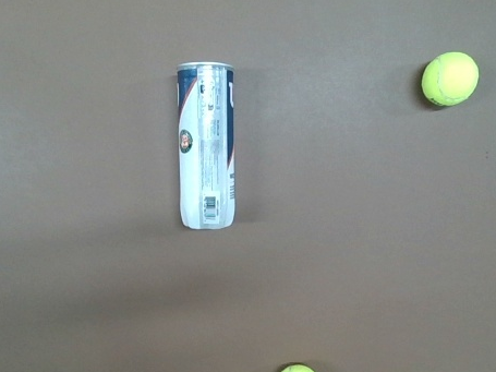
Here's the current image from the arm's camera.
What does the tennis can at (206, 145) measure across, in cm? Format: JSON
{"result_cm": 7.1}

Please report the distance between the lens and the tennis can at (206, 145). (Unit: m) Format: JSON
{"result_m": 0.539}

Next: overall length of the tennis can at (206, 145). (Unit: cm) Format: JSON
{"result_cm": 21.0}

